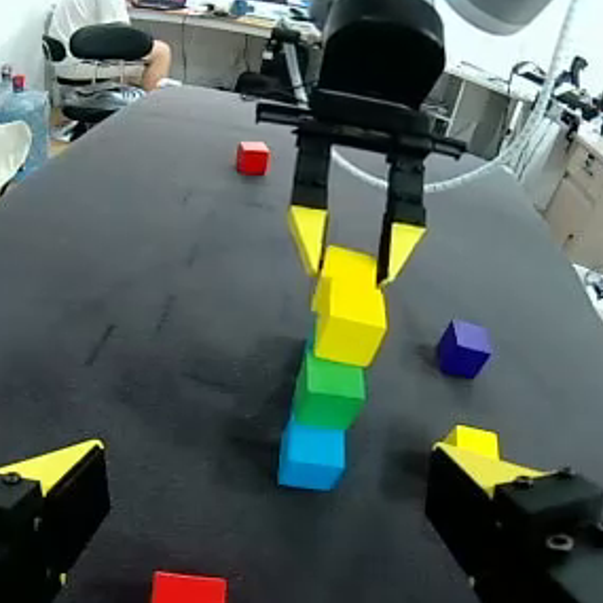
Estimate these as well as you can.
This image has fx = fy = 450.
Toward the end blue cube located at (314, 451), the yellow cube located at (352, 329) must move in the image in this vertical direction: down.
compared to the purple cube located at (464, 345), the yellow cube located at (352, 329) is more to the left in this shot.
The purple cube located at (464, 345), when compared with the end blue cube located at (314, 451) in the photo, sits on the right.
Compared with the purple cube located at (464, 345), the green cube located at (326, 403) sits to the left in the photo.
Along the image's vertical axis, the end blue cube located at (314, 451) is displaced from the purple cube located at (464, 345) in this direction: down.
